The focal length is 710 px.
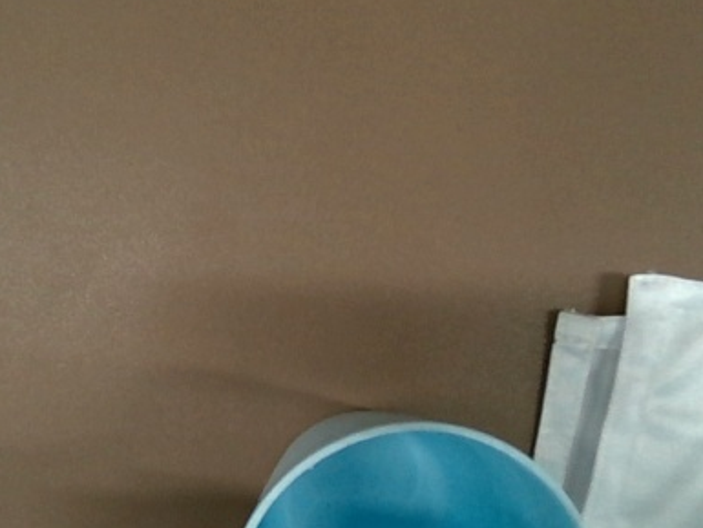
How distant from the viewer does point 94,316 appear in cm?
21.3

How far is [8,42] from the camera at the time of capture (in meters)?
0.214

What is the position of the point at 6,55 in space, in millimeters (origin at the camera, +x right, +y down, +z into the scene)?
(-107, -65, 214)

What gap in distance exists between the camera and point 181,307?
0.216m

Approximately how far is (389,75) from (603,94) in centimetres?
6.9

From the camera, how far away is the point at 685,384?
23.1cm

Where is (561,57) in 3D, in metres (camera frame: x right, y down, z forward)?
(0.066, -0.065, 0.236)

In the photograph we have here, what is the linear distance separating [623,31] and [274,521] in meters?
0.190

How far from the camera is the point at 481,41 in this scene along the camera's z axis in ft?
0.763

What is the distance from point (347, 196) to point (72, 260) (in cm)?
8.8

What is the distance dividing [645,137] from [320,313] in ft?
0.389

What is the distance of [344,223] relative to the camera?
8.82 inches

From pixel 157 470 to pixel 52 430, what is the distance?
0.035m

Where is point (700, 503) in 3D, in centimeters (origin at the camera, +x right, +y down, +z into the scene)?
(11.1, 7.7, 23.0)

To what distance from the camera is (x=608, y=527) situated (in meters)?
0.227

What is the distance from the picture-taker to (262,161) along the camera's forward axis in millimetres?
222

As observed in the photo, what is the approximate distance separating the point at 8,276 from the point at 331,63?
0.121m

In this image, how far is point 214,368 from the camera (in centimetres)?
21.7
